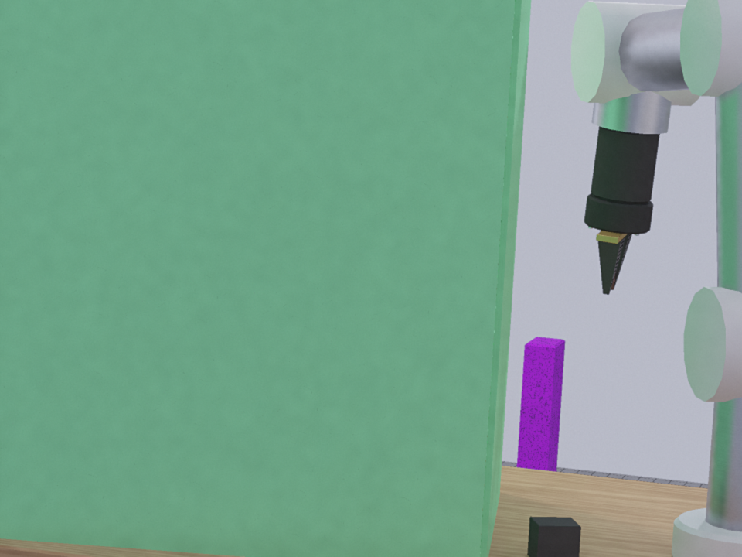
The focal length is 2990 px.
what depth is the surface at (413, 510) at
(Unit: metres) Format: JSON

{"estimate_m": 2.44}

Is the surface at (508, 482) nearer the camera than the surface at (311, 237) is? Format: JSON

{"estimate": false}

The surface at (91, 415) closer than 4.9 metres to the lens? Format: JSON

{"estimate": true}

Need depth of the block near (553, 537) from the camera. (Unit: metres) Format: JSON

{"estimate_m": 2.49}

